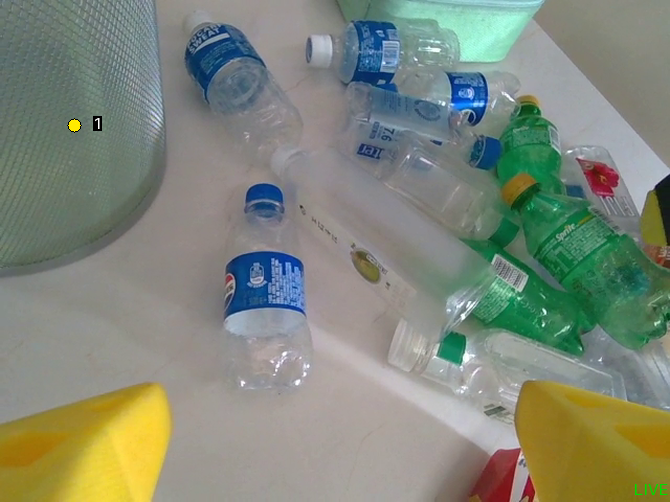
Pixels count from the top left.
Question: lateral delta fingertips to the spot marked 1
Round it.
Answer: My estimate is 5 inches left.

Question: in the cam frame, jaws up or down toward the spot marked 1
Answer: Direction: up.

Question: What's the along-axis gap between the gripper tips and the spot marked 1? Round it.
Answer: I'd say 6 inches.

